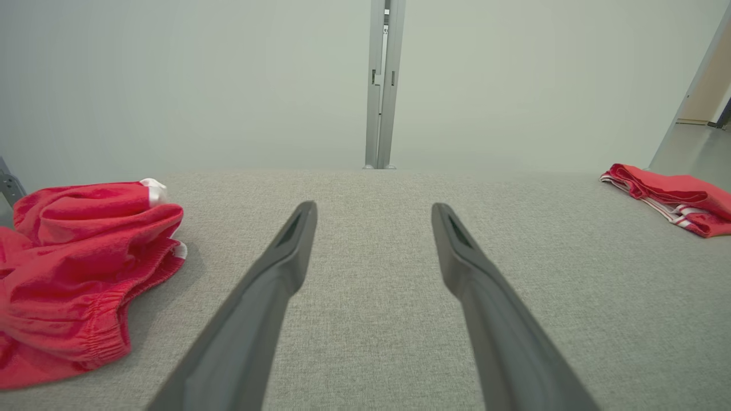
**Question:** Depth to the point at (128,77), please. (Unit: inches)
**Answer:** 25.7in.

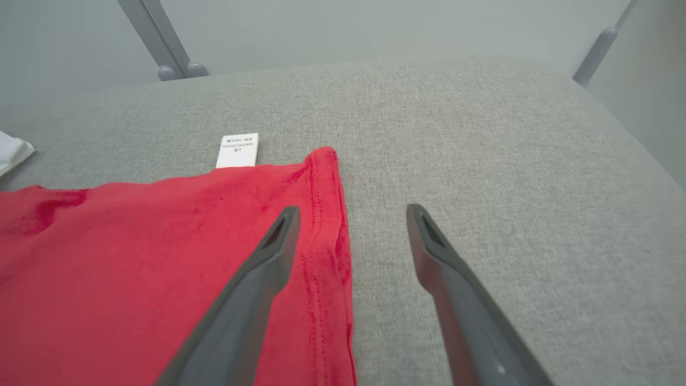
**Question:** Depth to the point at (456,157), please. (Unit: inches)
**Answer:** 7.5in.

